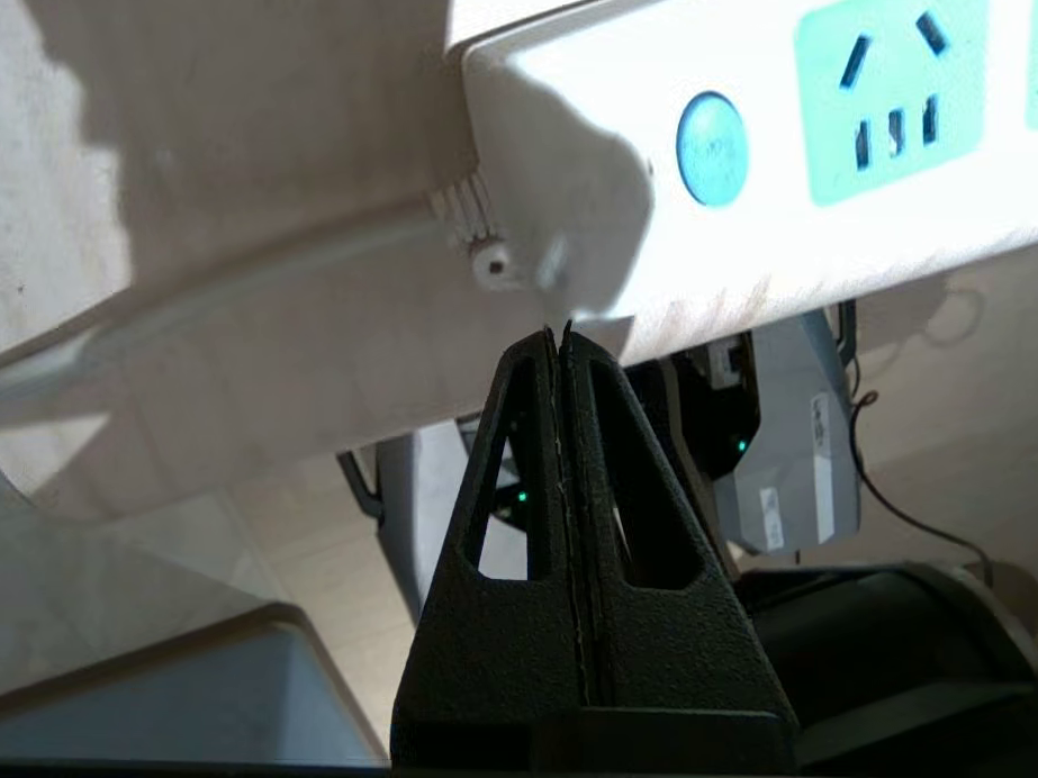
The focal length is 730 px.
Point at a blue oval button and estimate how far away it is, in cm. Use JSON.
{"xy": [712, 157], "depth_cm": 12.8}
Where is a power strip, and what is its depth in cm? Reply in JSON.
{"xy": [787, 135], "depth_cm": 12.8}
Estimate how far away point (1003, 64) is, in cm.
12.9
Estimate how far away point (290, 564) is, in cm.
108.6
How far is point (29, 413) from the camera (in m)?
0.153
